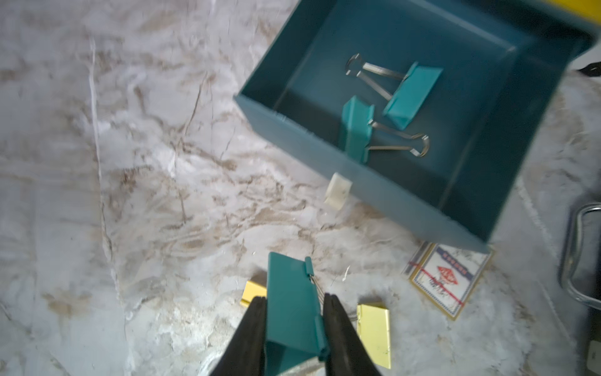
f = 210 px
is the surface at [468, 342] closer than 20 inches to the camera yes
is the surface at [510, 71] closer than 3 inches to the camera no
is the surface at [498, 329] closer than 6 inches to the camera no
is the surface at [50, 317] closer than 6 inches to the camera no
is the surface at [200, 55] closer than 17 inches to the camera yes
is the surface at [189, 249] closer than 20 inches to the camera yes
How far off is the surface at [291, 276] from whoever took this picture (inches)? 4.1 inches
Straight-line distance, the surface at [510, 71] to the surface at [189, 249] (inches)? 14.6 inches
